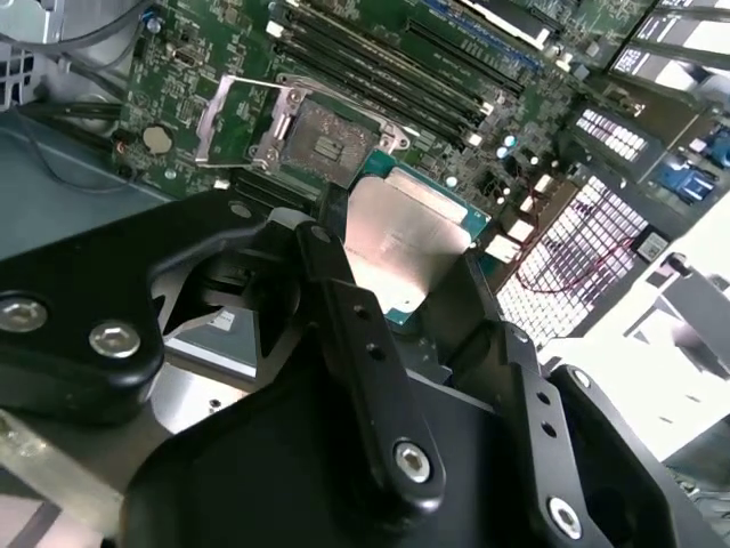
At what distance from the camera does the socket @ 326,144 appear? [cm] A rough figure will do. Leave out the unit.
33
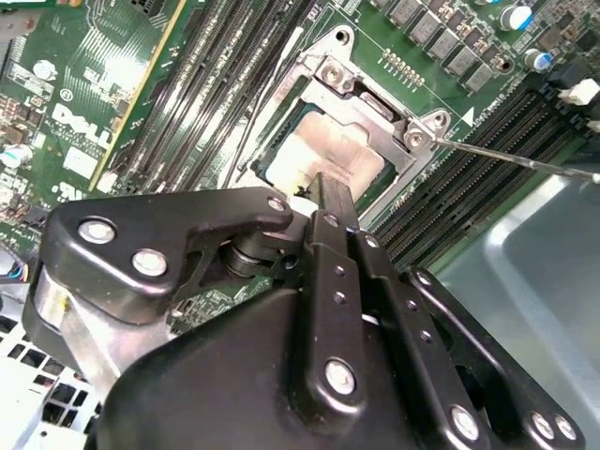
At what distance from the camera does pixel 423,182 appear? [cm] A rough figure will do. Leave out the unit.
18
